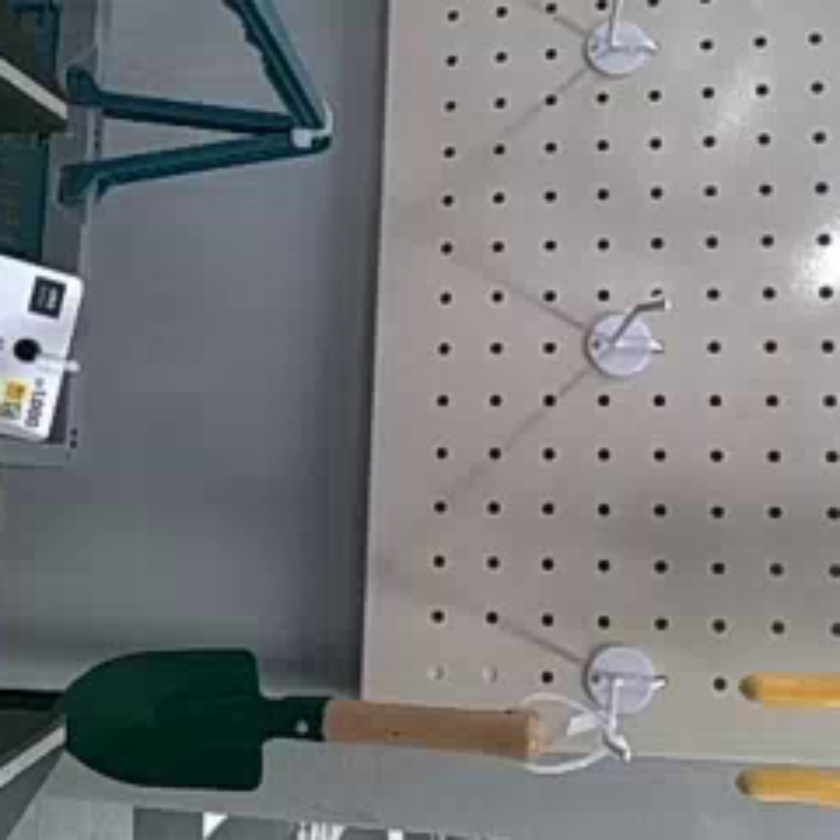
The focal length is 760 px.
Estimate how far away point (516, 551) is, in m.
0.40
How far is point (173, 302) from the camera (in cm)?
48.7
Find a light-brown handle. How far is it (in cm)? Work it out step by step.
Pixel: (453, 729)
Endpoints: (326, 724), (539, 737)
Size in the image = sqrt((539 - 326)**2 + (737 - 724)**2) = 213 px
Physical size ~ 8.7 cm
Distance = focal length * physical size / size in the image = 760 * 8.7 / 213 = 31.0 cm
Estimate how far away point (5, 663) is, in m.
0.48
